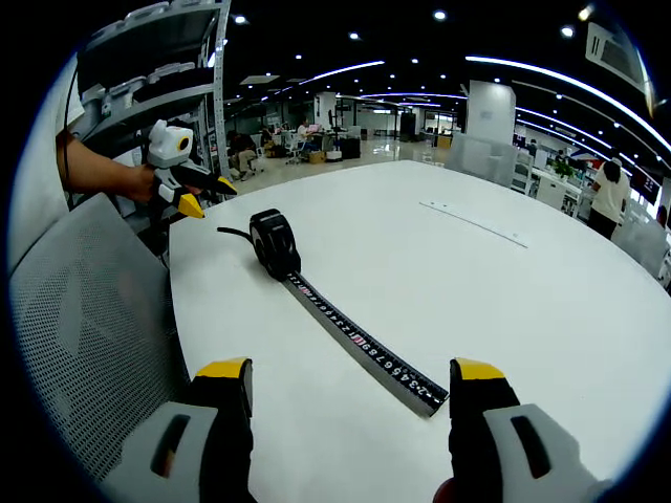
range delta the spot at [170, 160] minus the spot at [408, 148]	-485.9 cm
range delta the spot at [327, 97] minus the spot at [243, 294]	495.8 cm
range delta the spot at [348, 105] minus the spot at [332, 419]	520.6 cm
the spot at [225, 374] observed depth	7.9 cm
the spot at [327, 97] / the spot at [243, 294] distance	682.2 cm
